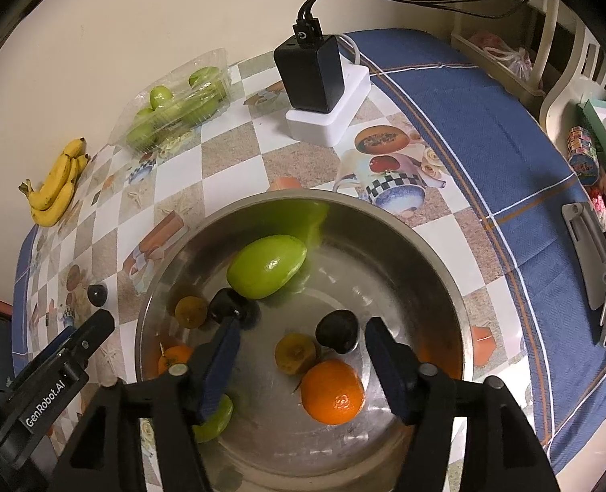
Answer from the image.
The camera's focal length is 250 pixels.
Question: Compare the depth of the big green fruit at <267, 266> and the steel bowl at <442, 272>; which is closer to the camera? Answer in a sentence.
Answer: Of the big green fruit at <267, 266> and the steel bowl at <442, 272>, the camera is closer to the steel bowl.

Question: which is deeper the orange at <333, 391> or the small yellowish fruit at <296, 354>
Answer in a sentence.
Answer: Of the orange at <333, 391> and the small yellowish fruit at <296, 354>, the one with the larger depth is the small yellowish fruit.

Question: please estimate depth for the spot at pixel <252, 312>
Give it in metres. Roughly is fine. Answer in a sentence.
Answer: The z-distance from the camera to the spot at pixel <252, 312> is 0.17 m.

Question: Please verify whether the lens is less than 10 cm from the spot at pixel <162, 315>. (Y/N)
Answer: N.

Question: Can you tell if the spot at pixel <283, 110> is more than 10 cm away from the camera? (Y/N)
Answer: Y.

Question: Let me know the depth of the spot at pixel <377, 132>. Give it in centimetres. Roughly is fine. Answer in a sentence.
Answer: The camera sees the spot at pixel <377, 132> at a depth of 21 cm.

